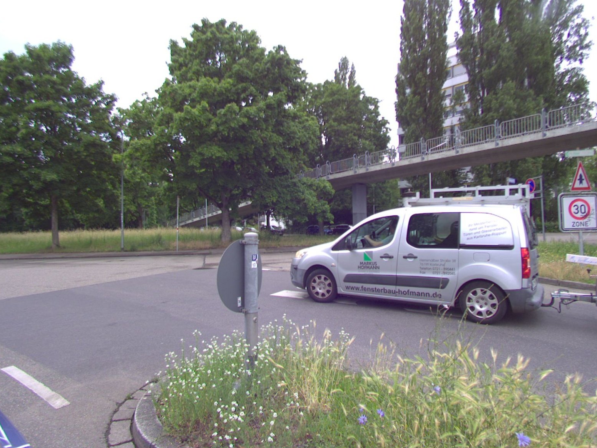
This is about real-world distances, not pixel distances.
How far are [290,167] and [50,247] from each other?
16.1 m

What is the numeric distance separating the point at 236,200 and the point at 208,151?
679 cm

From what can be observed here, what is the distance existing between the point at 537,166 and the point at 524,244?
145 ft

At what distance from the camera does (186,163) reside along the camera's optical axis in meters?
20.6

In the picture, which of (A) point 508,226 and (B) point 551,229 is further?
(B) point 551,229

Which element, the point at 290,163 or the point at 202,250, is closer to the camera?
the point at 202,250

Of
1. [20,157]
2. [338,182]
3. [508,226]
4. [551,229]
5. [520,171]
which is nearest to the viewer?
[508,226]

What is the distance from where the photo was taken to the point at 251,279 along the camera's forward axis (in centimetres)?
1008

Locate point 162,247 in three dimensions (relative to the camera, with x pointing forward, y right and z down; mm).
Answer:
(24433, -8669, 1455)

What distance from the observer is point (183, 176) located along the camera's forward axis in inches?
845

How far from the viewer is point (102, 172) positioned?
2239 centimetres

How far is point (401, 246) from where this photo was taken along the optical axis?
242 inches

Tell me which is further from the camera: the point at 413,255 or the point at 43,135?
the point at 43,135

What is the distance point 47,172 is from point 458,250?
74.2ft

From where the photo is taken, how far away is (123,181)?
26.1m

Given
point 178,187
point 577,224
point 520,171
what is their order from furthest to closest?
point 520,171
point 178,187
point 577,224

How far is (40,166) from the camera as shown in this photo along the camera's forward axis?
20880mm

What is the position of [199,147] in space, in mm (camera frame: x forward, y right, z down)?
(19925, -5125, -3877)

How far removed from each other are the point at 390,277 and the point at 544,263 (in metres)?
2.13

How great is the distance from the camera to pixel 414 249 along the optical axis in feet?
19.8

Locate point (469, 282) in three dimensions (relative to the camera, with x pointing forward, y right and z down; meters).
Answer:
(5.56, 2.46, 0.82)

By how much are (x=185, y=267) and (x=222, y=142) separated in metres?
10.6

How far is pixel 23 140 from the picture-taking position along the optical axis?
20.6 metres
